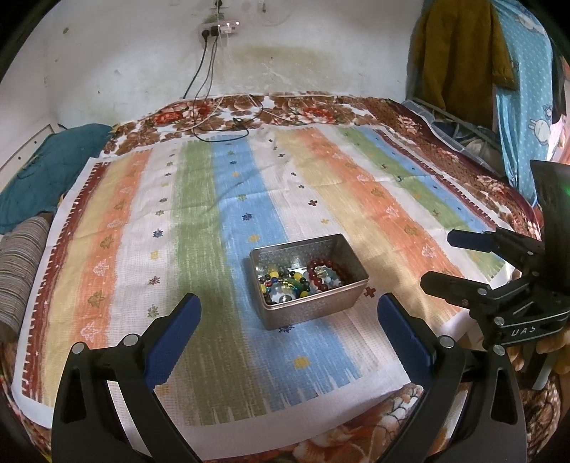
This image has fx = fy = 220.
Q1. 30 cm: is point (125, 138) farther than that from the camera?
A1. yes

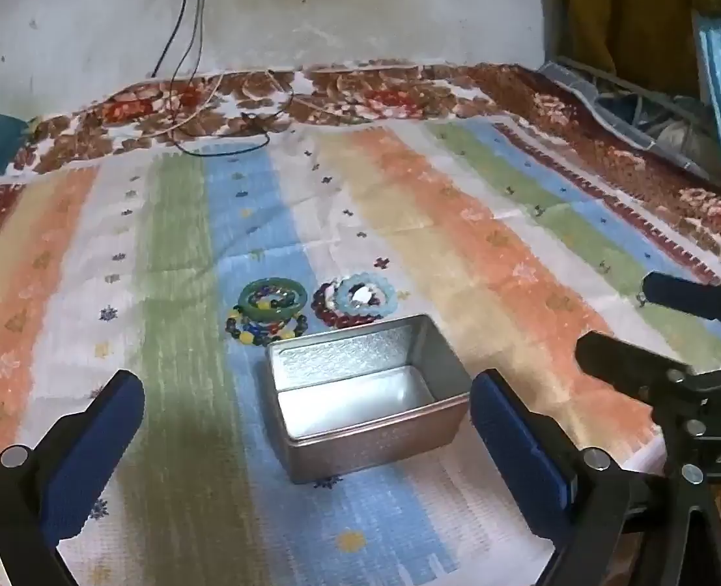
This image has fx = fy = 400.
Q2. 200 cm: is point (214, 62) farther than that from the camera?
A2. no

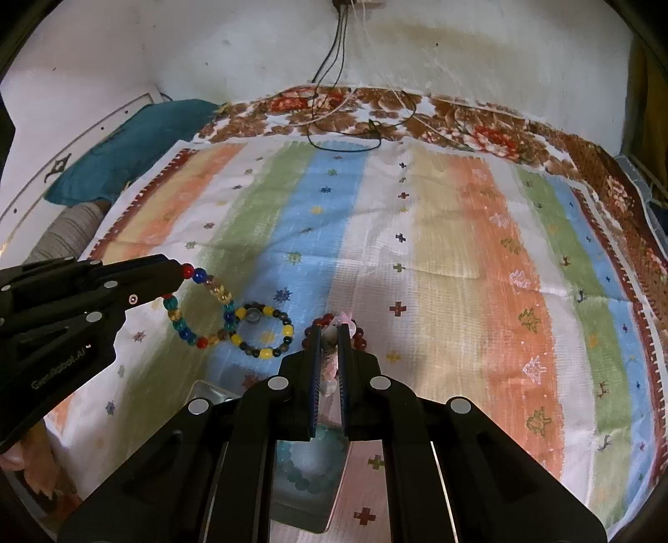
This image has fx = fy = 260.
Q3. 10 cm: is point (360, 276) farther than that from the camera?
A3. yes

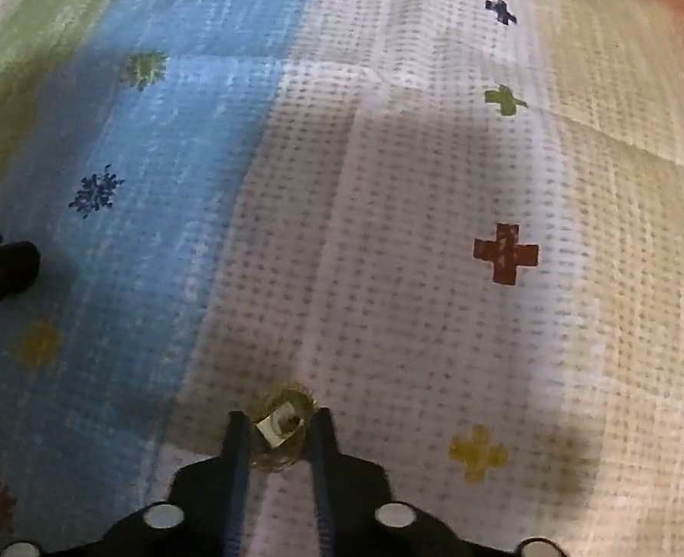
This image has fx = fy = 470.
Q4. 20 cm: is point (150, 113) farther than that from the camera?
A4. no

